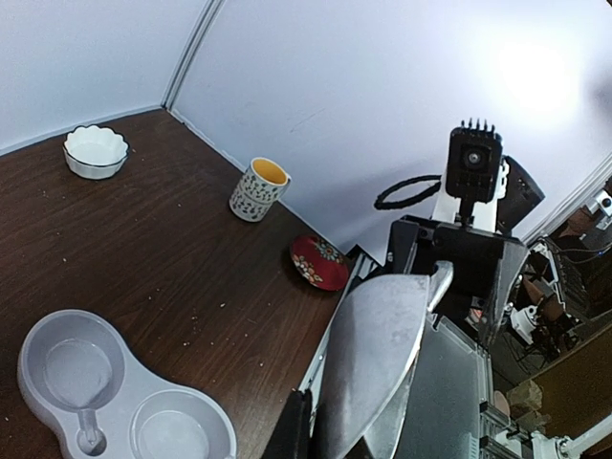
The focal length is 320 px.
- How wide does the white cup measure, in inches?
- 3.3 inches
- Length of the white cup (longest side), in inches?
- 5.5 inches
